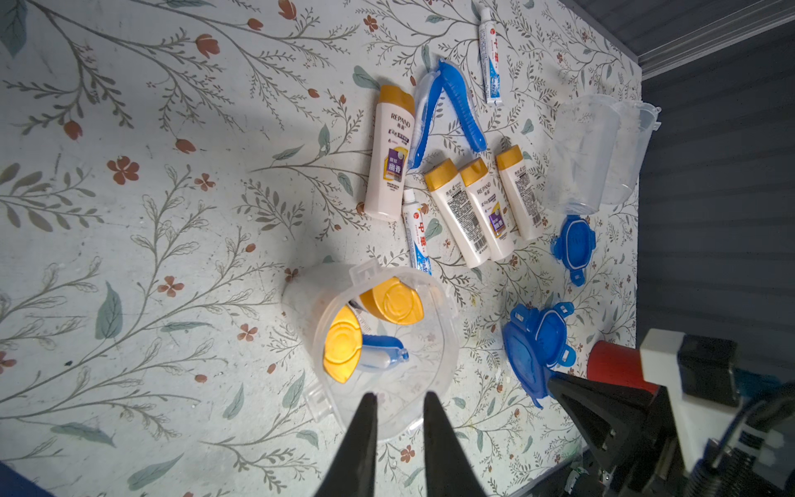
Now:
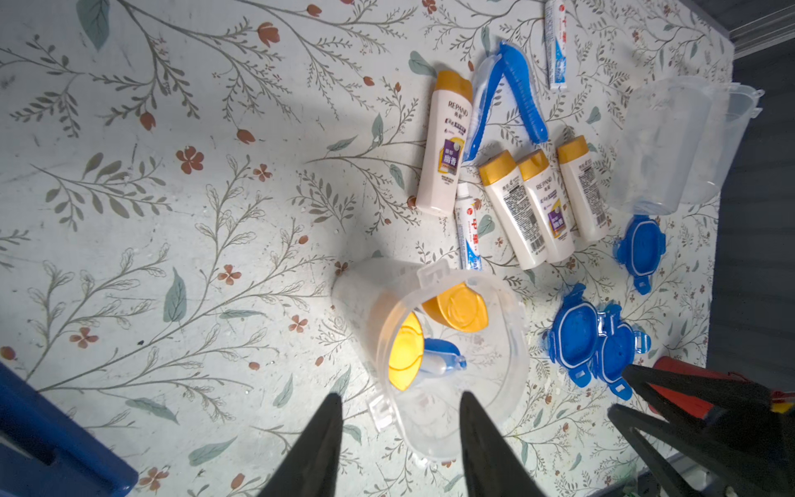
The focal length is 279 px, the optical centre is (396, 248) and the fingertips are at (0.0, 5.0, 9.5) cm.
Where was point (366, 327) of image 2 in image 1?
[308, 328]
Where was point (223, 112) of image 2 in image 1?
[160, 122]
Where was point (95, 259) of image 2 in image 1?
[11, 277]
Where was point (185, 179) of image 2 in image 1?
[118, 190]
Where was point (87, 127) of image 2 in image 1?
[0, 136]
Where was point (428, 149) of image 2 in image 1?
[374, 158]
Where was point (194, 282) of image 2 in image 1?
[131, 295]
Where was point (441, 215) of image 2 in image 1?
[390, 220]
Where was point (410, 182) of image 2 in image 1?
[358, 189]
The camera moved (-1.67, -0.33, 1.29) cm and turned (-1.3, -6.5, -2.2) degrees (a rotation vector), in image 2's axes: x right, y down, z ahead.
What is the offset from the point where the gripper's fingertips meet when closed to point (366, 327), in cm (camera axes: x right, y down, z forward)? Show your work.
Same point in image 1: (308, 328)
Lens distortion: small
Without the rotation = (308, 328) rotated by (1.3, 6.5, 2.2) degrees = (339, 316)
Disparity in x = 339 - 366 = -27 px
Pixels from centre = 339 - 396 = -57 px
Depth = (focal length * move right - pixels from centre * move ahead) / disparity = (279 * (-1.67) - (-57) * 1.29) / (-27) = (-465.93 - (-73.53)) / (-27) = -392.4 / (-27) = 14.5 cm
Right of the camera ~ -1.5 cm
Down from the camera ~ 3.8 cm
From the fingertips = (right, down, depth) - fingertips = (-1.5, 3.8, 14.5) - (0.0, 5.0, 9.5) = (-1.5, -1.2, 5.0) cm
Is that point where the fingertips would close? no
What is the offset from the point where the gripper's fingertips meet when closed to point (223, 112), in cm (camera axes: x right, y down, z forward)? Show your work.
Same point in image 1: (160, 122)
Lens distortion: small
Without the rotation = (160, 122) rotated by (1.3, 6.5, 2.2) degrees = (212, 117)
Disparity in x = 212 - 223 = -11 px
Pixels from centre = 212 - 396 = -184 px
Depth = (focal length * move right - pixels from centre * move ahead) / disparity = (279 * (-1.67) - (-184) * 1.29) / (-11) = (-465.93 - (-237.36)) / (-11) = -228.57 / (-11) = 20.8 cm
Right of the camera ~ -12.9 cm
Down from the camera ~ -9.5 cm
From the fingertips = (right, down, depth) - fingertips = (-12.9, -9.5, 20.8) - (0.0, 5.0, 9.5) = (-12.9, -14.5, 11.3) cm
Is that point where the fingertips would close? no
